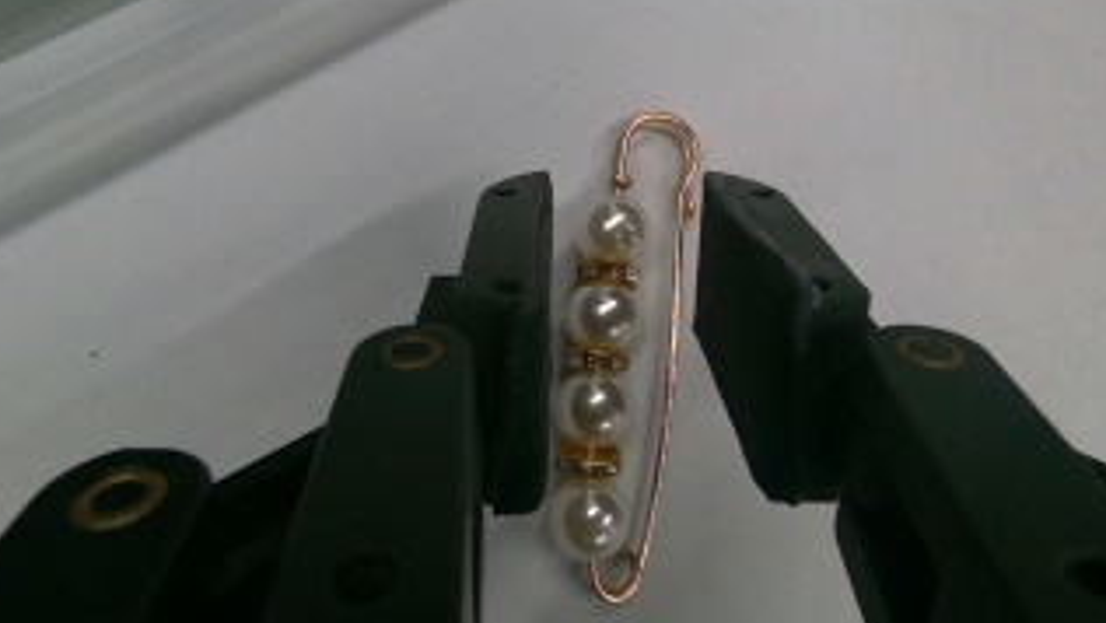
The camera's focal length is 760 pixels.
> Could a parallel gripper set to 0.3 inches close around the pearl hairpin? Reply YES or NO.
NO
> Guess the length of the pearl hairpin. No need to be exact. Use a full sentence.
At its longest, the pearl hairpin measures roughly 3 inches.
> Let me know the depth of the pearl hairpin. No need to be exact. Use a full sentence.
The estimated depth of the pearl hairpin from the camera is 4 inches.
